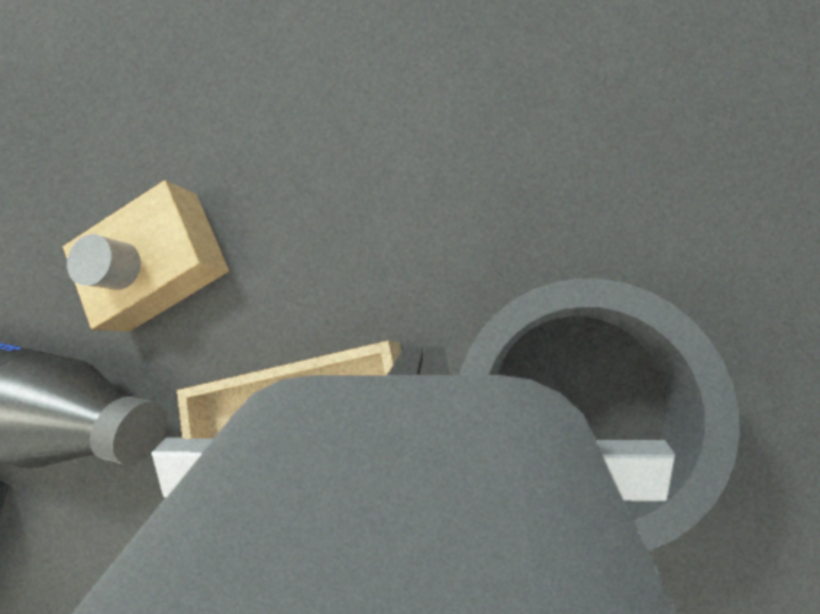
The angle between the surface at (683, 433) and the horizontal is 90°.
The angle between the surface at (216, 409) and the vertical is 90°.
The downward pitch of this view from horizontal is 73°.
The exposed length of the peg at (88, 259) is 1.7 cm.
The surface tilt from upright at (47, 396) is 49°.
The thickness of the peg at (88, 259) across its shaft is 2.6 cm.
